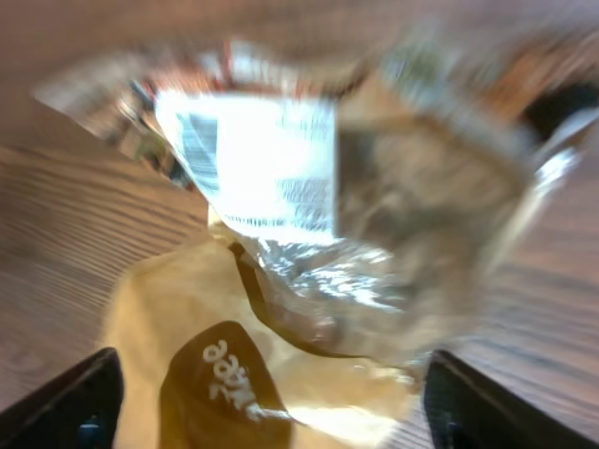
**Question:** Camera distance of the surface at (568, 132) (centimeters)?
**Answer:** roughly 12.5 cm

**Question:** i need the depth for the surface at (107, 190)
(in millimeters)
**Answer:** roughly 213 mm

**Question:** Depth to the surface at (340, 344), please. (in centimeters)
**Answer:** roughly 16.5 cm

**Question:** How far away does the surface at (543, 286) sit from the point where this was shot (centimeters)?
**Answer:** roughly 14.0 cm

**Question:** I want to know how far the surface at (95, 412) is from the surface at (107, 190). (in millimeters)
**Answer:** roughly 158 mm

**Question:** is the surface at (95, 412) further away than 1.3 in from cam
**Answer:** yep

